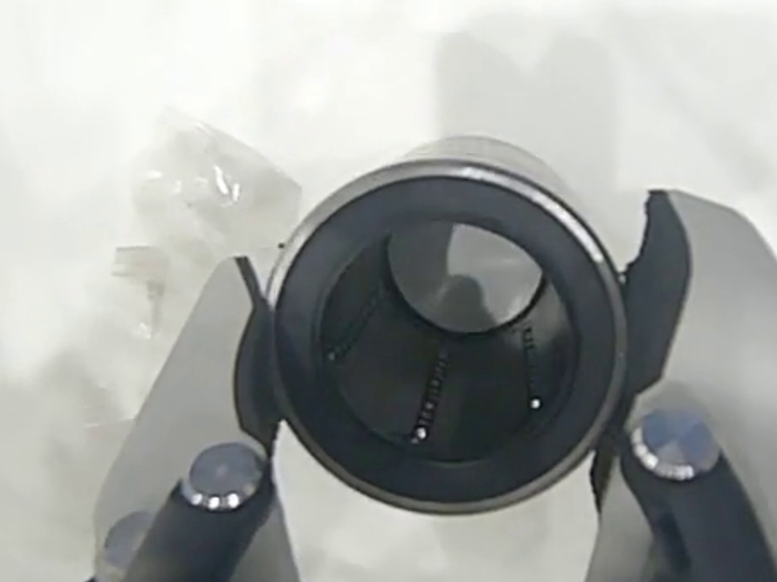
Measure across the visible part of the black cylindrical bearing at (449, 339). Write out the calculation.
Physical size ≈ 5.0 cm
Edges: (449, 155), (449, 513)
Size in pixels = 513 − 155 = 358 px
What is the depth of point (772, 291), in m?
0.098
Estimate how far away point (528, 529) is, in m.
0.189
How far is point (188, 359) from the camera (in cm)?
10.5
